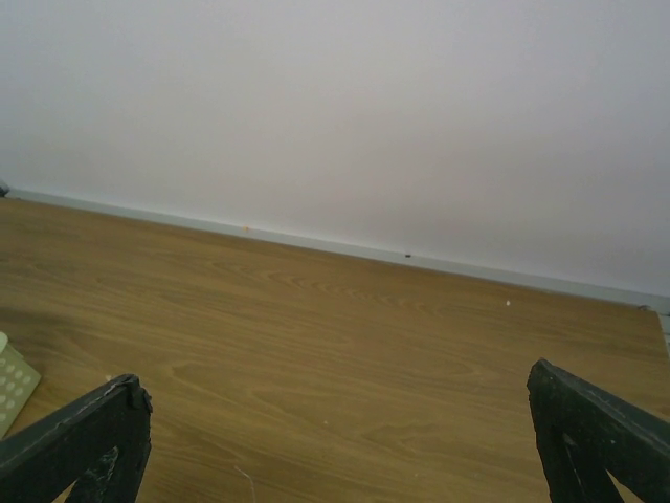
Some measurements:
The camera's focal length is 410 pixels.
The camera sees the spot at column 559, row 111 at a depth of 0.40 m.
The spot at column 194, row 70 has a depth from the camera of 0.48 m.
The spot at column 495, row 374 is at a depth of 0.47 m.
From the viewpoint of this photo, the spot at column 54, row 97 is 0.58 m away.
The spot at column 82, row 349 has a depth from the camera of 0.53 m.
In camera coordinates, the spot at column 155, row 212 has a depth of 0.72 m.
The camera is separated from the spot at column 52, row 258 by 0.65 m.
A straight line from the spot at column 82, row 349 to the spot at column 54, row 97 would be 0.36 m long.
